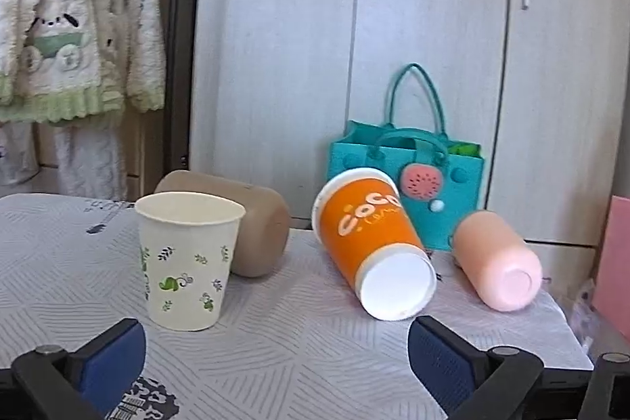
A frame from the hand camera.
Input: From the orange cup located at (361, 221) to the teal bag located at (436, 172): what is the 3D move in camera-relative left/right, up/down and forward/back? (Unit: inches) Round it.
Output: Right by 9 inches, up by 3 inches and forward by 19 inches
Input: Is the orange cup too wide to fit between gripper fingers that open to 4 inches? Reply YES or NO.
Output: NO
